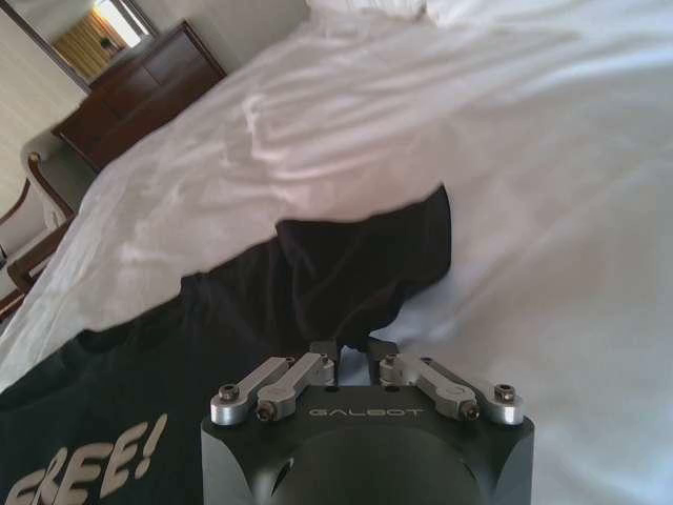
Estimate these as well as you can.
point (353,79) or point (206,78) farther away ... point (206,78)
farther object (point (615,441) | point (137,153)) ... point (137,153)
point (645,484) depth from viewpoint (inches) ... 5.8
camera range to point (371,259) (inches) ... 12.1
